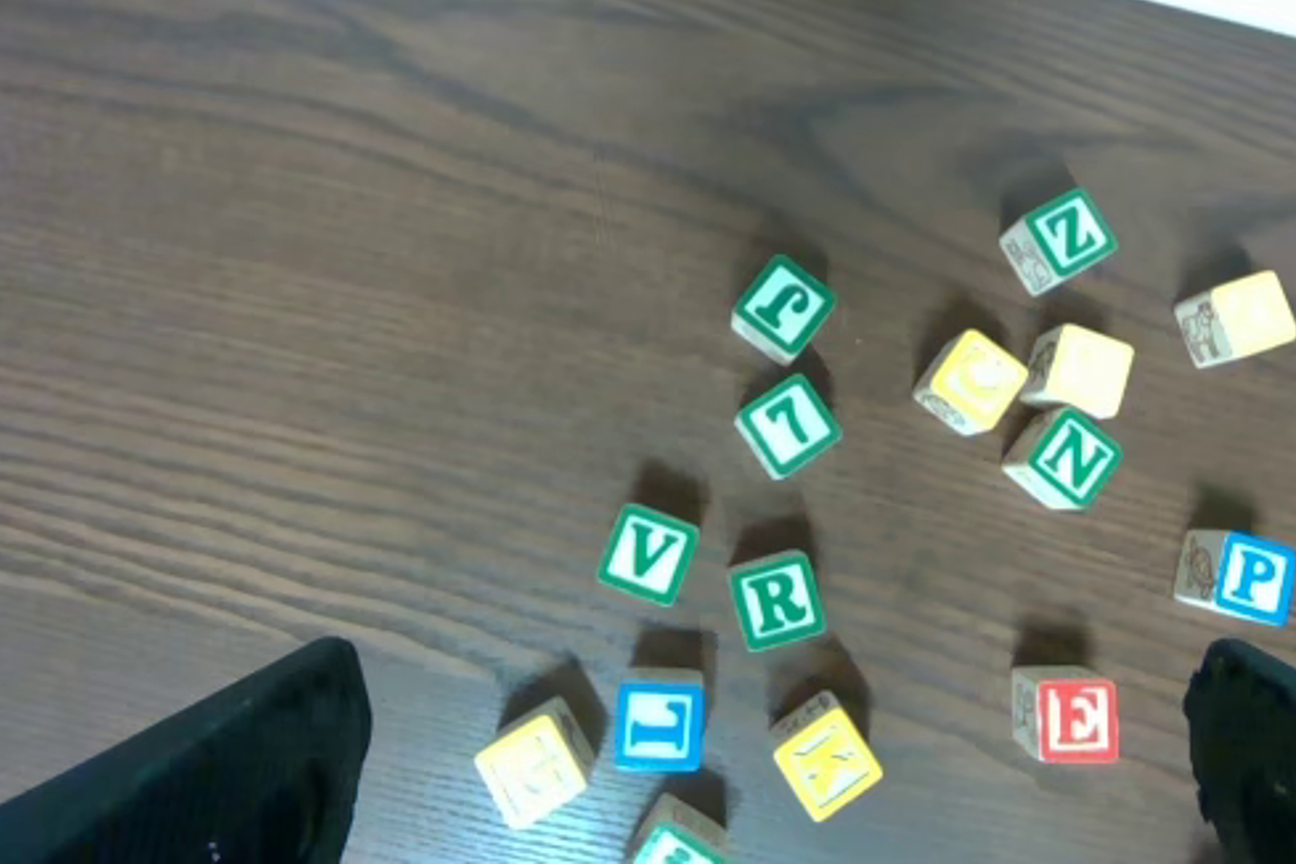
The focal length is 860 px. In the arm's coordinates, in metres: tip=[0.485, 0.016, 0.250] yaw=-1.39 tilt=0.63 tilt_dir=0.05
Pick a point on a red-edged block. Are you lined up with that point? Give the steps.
Red-edged block: pixel (1066, 730)
Where the gripper would land if lowered straight down: (705, 576)
Gap right in the image ≈ 0.135 m
Gap up in the image ≈ -0.055 m
Image right, in the arm's axes = (cos(yaw), sin(yaw)) = (cos(-1.39), sin(-1.39)) = (0.180, -0.984)
Image up, in the arm's axes = (-sin(yaw), cos(yaw)) = (0.984, 0.180)
Move = gap right × image right + gap up × image up = 0.135 × (0.180, -0.984) + (-0.055) × (0.984, 0.180) = (-0.030, -0.143) m
New position = tip + move = (0.485, 0.016) + (-0.030, -0.143) = (0.455, -0.127) m
Distance to move = √((-0.030)² + (-0.143)²) = 0.146 m
Lined up (within 0.02 m)? 0.146 ≥ 0.02, so no
